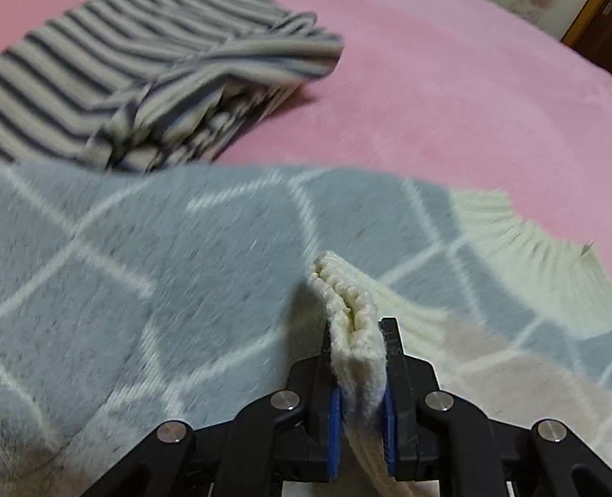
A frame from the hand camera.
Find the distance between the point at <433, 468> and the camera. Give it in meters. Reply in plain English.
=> The depth of the point at <433, 468> is 0.061 meters.
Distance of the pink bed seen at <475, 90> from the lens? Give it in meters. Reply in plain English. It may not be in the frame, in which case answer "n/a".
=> The depth at the pink bed seen at <475, 90> is 0.356 meters.
